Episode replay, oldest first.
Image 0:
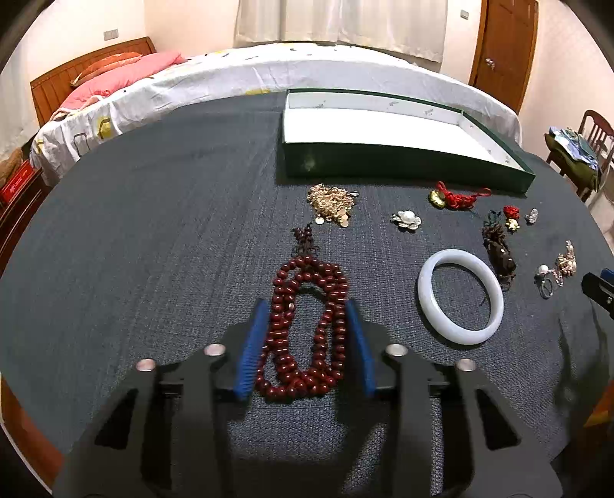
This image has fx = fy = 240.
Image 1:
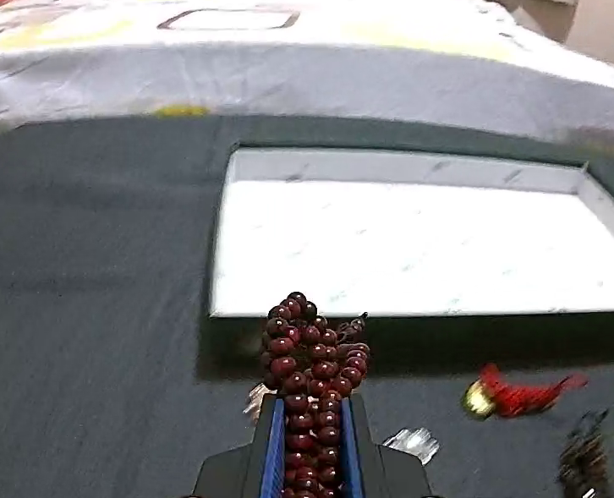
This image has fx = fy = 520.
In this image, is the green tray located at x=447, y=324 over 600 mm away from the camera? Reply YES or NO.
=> NO.
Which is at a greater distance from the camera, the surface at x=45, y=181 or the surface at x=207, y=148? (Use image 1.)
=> The surface at x=207, y=148.
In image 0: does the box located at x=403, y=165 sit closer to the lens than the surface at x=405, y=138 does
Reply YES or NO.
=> YES.
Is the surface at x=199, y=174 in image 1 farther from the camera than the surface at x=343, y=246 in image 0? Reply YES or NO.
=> YES.
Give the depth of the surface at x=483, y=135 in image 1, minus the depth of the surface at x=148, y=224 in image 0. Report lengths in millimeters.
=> 443 mm.
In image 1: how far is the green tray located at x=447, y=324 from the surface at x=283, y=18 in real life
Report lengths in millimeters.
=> 679 mm.
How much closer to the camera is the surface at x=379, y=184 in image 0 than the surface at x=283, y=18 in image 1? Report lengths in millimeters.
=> 583 mm.
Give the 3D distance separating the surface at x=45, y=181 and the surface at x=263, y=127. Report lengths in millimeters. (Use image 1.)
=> 256 mm.
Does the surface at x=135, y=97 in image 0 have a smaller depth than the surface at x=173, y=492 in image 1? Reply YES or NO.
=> NO.
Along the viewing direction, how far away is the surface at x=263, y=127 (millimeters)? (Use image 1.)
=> 584 mm.
